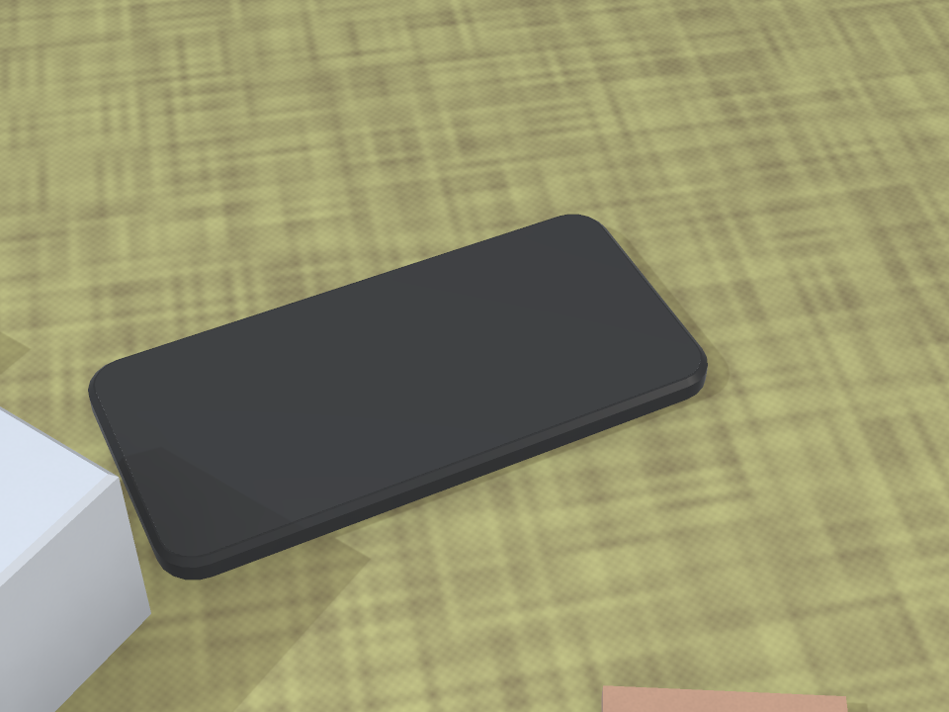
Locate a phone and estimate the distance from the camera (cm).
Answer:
(387, 392), 42.0 cm

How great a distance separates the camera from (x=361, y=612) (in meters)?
0.384

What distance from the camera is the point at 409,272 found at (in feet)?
1.479

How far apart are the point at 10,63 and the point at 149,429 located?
0.577 ft

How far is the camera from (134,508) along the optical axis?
1.319 feet

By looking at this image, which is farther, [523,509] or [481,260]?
[481,260]

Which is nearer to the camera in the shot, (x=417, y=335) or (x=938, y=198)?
(x=417, y=335)

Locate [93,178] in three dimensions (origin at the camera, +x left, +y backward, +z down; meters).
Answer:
(0.113, -0.490, -0.053)

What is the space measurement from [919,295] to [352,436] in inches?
6.51

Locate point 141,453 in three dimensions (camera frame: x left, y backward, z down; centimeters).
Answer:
(8.2, -40.6, 2.4)

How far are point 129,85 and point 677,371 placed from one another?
208mm

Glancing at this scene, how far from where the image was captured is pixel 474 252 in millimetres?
456

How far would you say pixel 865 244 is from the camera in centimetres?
47.2

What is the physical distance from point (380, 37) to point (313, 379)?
16.1 centimetres

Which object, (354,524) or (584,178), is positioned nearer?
(354,524)

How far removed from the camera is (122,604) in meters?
0.369

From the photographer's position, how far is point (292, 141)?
502 millimetres

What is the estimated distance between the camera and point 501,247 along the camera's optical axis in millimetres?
458
